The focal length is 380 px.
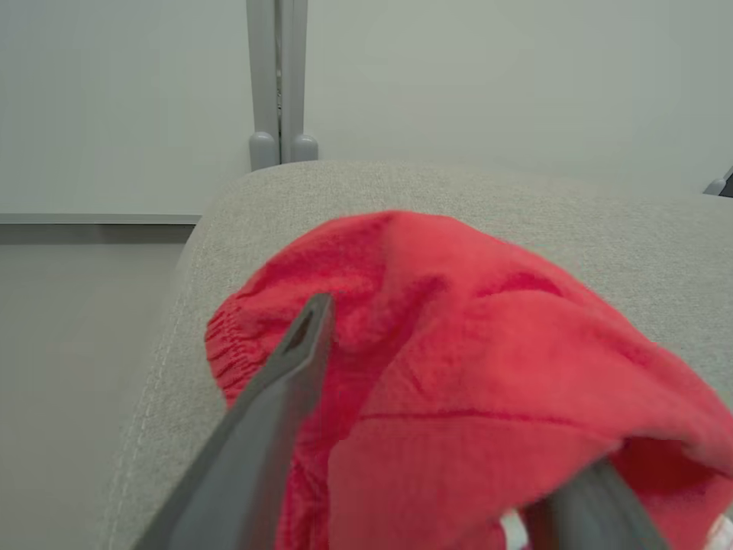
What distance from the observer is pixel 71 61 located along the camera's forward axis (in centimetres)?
49.5

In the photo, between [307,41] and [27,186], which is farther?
[27,186]

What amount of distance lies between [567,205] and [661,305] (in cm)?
11.4

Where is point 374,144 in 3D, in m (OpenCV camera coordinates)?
(0.015, -0.224, 0.642)

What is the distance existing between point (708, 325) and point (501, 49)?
52.2cm

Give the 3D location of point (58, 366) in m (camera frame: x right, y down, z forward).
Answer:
(-0.431, 0.128, 0.533)

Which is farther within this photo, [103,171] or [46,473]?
[103,171]

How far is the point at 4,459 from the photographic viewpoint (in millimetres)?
440

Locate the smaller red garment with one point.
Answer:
(479, 344)

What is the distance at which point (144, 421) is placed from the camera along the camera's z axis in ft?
0.58

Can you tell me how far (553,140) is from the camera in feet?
2.26

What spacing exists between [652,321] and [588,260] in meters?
0.06

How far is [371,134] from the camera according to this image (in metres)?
0.63

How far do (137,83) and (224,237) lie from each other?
423 millimetres

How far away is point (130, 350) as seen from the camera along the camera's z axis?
562mm

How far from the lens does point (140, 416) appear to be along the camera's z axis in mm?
180

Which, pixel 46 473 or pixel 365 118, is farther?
pixel 365 118

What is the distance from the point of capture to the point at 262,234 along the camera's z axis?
254 millimetres
